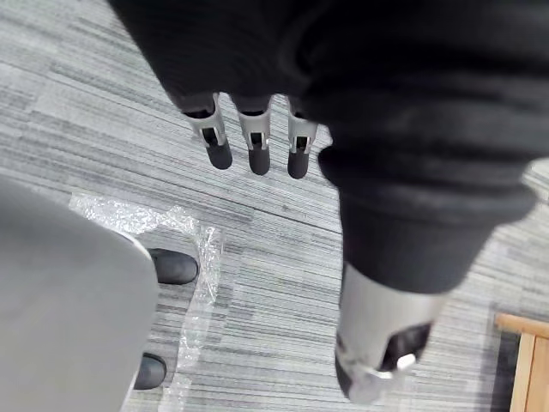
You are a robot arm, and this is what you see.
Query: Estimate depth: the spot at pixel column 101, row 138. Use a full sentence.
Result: The distance between the camera and the spot at pixel column 101, row 138 comes out to 56.4 cm.
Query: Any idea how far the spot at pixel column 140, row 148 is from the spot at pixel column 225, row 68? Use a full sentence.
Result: The distance separating the spot at pixel column 140, row 148 and the spot at pixel column 225, row 68 is roughly 60.8 cm.
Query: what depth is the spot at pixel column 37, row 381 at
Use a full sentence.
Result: The range from the camera to the spot at pixel column 37, row 381 is 11.9 cm.
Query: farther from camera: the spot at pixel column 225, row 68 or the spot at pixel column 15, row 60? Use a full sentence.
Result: Comparing the spot at pixel column 15, row 60 and the spot at pixel column 225, row 68, the more distant object is the spot at pixel column 15, row 60.
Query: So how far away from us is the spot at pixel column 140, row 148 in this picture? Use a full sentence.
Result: The distance between the camera and the spot at pixel column 140, row 148 comes out to 58.2 cm.
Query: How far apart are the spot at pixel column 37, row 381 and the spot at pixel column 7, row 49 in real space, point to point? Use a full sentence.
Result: The spot at pixel column 7, row 49 lies at a distance from the spot at pixel column 37, row 381 of about 73.9 cm.
